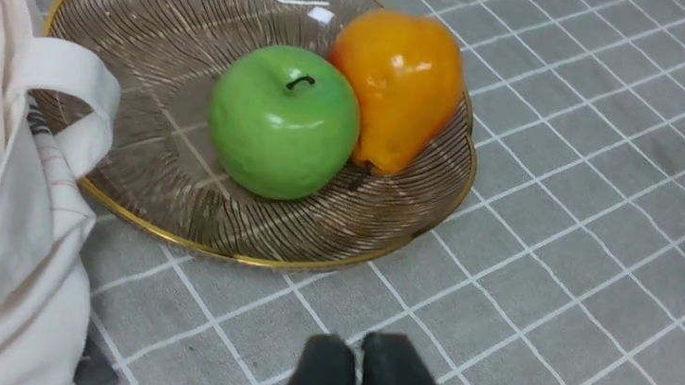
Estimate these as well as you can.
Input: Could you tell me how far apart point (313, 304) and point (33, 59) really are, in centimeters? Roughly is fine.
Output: 18 cm
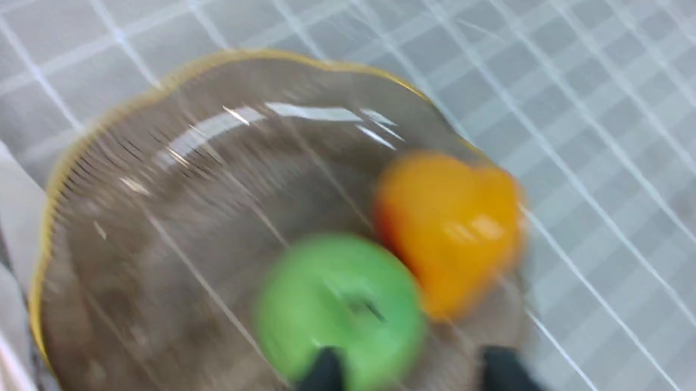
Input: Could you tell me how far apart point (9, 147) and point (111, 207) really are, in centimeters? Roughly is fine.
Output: 6 cm
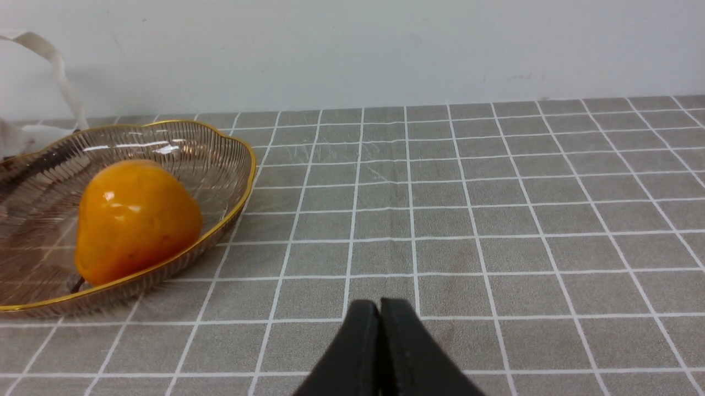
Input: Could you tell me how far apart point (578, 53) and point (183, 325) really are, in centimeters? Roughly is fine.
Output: 47 cm
